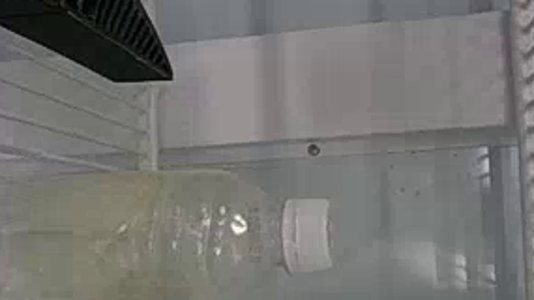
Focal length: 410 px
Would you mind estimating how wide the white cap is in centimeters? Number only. 1.8
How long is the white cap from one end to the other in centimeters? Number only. 2.9
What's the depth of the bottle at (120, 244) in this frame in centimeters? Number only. 15.7
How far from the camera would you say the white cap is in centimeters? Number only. 16.0
